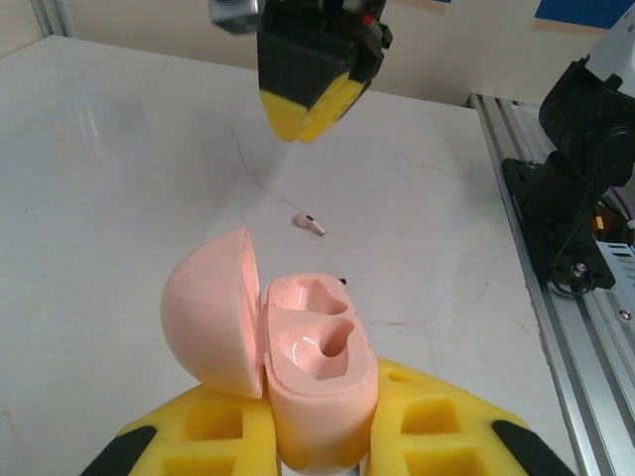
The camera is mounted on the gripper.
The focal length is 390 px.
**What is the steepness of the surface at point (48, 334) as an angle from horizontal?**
Roughly 0°.

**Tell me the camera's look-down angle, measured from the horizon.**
Roughly 44°.

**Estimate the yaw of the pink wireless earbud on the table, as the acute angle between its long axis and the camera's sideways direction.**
Roughly 38°.

